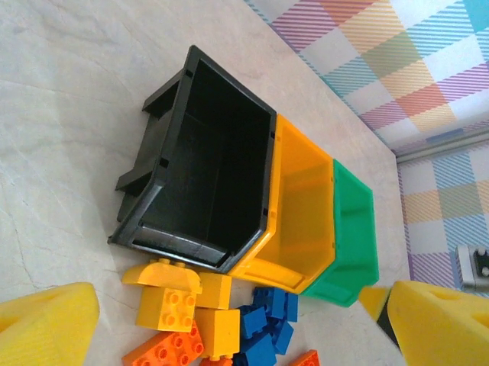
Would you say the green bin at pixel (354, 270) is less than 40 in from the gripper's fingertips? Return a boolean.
true
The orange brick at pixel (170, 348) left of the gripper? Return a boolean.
true
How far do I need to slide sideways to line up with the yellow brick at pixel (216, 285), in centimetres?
2.3 cm left
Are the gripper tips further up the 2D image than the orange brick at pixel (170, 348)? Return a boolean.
true
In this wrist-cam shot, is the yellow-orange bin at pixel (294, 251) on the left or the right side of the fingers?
right
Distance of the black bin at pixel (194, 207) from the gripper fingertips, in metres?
approximately 0.234 m
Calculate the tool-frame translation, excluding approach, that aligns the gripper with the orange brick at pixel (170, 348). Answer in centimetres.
5.9 cm left, then 16.2 cm down
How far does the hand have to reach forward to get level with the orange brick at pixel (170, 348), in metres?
approximately 0.096 m
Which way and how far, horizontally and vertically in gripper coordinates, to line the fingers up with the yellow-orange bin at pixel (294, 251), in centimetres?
6.9 cm right, then 17.3 cm down
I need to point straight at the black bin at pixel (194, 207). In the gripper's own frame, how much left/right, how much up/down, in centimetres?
4.9 cm left, then 9.2 cm down
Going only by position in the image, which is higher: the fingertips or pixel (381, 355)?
the fingertips
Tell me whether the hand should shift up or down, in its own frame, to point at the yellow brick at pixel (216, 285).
down
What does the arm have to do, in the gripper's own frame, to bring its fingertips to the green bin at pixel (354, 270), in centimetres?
16.9 cm right, then 23.7 cm down, then 27.3 cm forward
